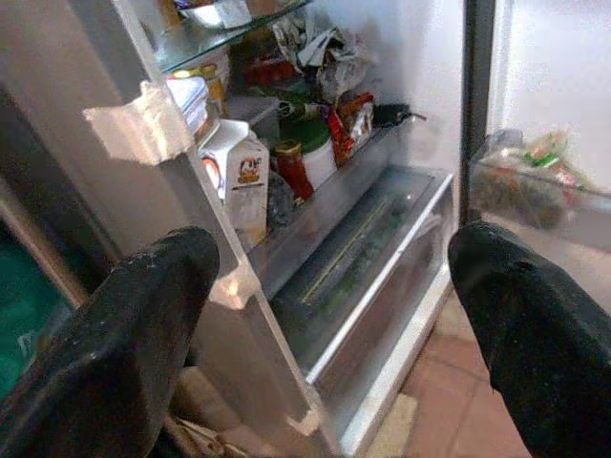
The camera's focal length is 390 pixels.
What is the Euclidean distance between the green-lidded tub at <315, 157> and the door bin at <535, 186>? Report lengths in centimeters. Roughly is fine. ~36 cm
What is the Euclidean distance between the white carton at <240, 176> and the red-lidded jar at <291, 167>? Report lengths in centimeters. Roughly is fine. ~12 cm
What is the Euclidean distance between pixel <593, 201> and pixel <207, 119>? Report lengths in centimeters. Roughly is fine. ~60 cm
